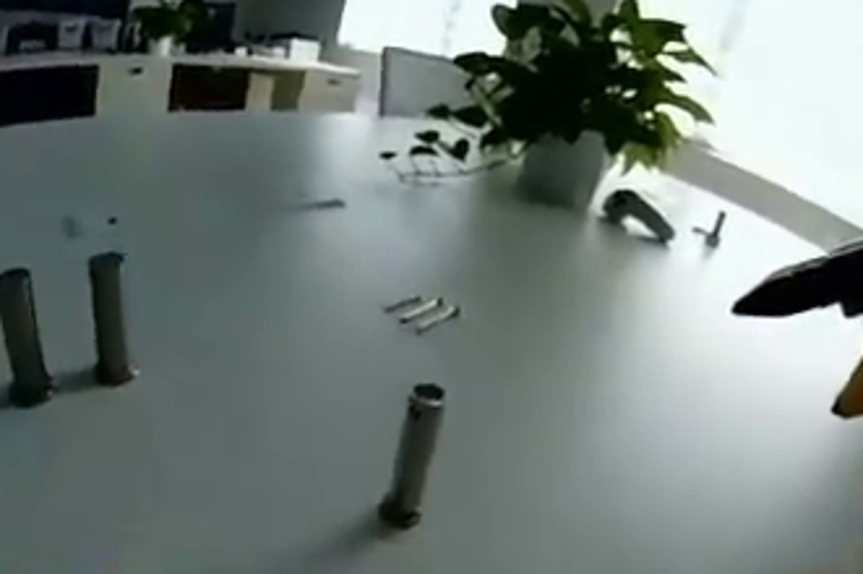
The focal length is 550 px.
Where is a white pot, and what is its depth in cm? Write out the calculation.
Pixel: (559, 170)
Opposite edges: (524, 157), (603, 177)
Size in pixels = sqrt((603 - 524)^2 + (177 - 157)^2) = 81 px
Physical size ≈ 13.1 cm
Distance = focal length * physical size / size in pixels = 550 * 13.1 / 81 = 89.0 cm
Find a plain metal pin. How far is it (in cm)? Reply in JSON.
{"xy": [113, 366], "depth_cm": 24.3}
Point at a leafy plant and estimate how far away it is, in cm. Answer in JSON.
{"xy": [577, 71], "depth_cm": 74.7}
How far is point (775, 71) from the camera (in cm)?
184.5
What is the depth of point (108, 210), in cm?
43.4
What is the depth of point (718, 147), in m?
2.127
